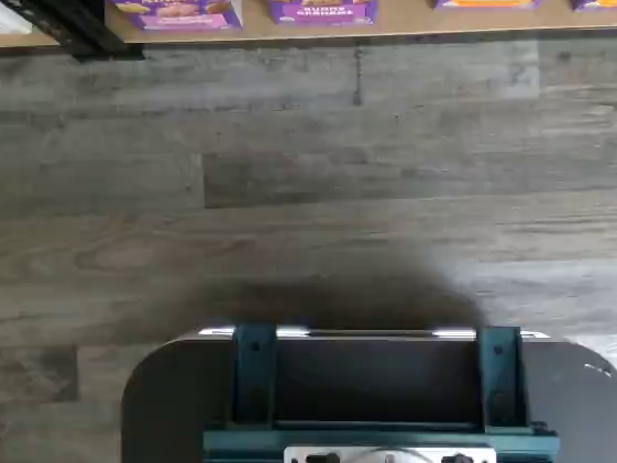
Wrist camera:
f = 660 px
<question>Of the surface at [195, 47] and the surface at [300, 398], which is a longer way from the camera? Tell me briefly.</question>
<answer>It would be the surface at [195, 47].</answer>
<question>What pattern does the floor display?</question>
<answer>The floor displays a wood-grain plank pattern.</answer>
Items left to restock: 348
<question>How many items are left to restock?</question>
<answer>There are 348 items left to restock.</answer>
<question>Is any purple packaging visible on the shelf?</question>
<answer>Yes, it is.</answer>
<question>How far is the teal-bracket mount near [373, 439] from where the picture was taken in mm? Tell me briefly.</question>
<answer>It's about 568 mm away.</answer>
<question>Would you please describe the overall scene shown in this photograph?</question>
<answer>The photograph looks down at a wood-look floor, with a shelf holding several colorful packages along the top edge. At the bottom, a dark rounded surface carries a dark teal bracket structure with a silver metal plate.</answer>
